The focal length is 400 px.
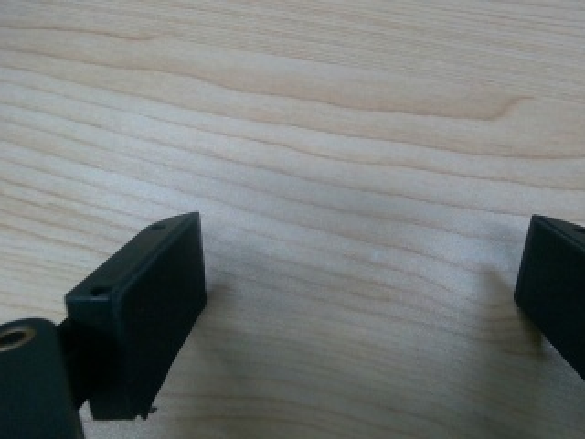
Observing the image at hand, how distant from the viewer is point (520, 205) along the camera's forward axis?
131mm

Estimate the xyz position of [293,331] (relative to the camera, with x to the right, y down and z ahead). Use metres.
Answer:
(0.001, 0.036, 0.128)

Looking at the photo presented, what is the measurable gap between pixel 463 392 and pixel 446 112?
9.7 cm

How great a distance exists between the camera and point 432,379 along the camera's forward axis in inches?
4.72

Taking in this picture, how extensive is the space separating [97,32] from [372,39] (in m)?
0.114

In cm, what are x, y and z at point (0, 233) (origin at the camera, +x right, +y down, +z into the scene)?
(-10.3, 0.5, 14.8)

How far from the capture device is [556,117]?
0.458ft

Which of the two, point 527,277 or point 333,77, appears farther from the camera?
point 333,77

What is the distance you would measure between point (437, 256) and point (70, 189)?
0.133 m

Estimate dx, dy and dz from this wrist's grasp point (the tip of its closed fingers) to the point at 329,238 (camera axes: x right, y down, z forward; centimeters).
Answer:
(-0.4, 0.0, 2.4)

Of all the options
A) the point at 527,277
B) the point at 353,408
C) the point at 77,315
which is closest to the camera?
the point at 77,315

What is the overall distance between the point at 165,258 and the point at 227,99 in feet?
0.301

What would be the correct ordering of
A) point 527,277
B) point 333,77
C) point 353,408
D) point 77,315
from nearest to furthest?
1. point 77,315
2. point 527,277
3. point 353,408
4. point 333,77

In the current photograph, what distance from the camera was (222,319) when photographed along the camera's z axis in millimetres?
132

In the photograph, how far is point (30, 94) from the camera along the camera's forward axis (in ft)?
0.538

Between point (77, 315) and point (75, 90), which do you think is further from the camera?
point (75, 90)

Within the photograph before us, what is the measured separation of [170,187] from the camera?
146 millimetres

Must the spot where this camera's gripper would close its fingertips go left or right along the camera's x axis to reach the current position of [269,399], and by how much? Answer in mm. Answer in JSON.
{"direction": "left", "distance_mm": 24}

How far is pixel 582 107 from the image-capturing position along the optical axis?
140mm

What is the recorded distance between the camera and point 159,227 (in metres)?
0.090

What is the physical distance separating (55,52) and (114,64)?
0.088 ft

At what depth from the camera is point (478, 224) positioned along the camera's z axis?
0.431ft

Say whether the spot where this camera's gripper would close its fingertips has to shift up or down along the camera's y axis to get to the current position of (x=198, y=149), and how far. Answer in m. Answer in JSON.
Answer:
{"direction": "up", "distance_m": 0.032}

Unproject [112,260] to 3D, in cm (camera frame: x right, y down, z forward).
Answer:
(-3.3, 0.8, 7.6)

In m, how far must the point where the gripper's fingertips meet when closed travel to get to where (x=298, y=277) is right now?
0.029

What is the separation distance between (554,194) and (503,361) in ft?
0.196

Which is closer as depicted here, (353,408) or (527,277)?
(527,277)
